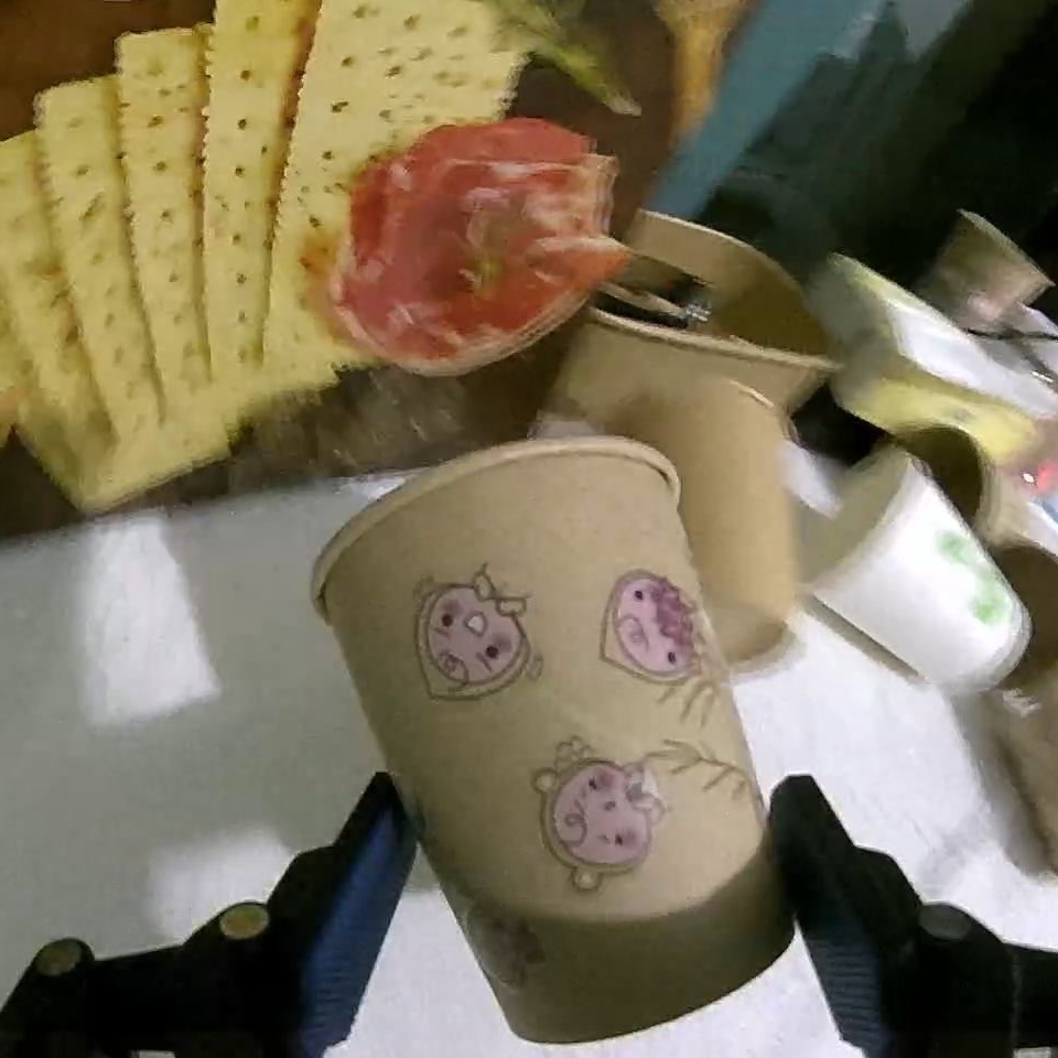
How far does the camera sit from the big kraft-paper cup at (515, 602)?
3.4 inches
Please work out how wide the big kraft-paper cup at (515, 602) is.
2.0 inches
